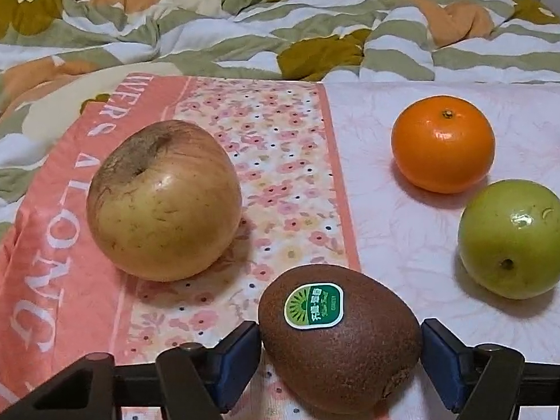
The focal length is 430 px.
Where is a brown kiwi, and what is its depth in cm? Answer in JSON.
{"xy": [341, 347], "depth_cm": 13.1}
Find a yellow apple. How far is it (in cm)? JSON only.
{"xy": [164, 201], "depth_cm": 15.7}
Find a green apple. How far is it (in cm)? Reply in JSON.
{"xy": [516, 238], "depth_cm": 16.5}
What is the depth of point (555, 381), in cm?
9.2
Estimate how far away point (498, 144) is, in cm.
27.3
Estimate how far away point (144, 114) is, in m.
0.283
